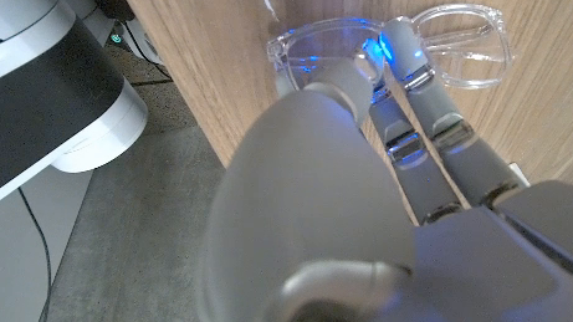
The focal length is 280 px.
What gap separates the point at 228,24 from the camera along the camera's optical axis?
0.510 ft

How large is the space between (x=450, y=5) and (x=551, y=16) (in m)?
0.078

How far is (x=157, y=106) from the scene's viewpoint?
1334mm

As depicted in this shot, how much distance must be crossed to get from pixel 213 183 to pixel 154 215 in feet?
0.796

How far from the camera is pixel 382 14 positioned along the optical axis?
0.153 metres

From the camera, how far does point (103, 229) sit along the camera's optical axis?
119.4cm

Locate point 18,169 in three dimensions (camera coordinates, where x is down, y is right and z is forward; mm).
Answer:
(9, -322, 387)

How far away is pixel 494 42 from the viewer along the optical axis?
169mm

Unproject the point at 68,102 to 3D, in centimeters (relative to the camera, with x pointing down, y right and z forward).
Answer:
(-6.8, -27.0, 39.0)

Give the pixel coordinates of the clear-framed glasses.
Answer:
(460,44)

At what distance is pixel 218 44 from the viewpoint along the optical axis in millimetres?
163

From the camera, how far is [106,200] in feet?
4.163

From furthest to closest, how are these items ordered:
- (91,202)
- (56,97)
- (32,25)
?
(91,202)
(56,97)
(32,25)

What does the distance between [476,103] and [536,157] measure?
5.92 inches

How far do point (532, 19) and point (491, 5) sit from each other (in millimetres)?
37

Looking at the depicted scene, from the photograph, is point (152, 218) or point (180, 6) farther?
point (152, 218)

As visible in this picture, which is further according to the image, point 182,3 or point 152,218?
point 152,218

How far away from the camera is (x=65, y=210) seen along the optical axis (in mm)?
1190
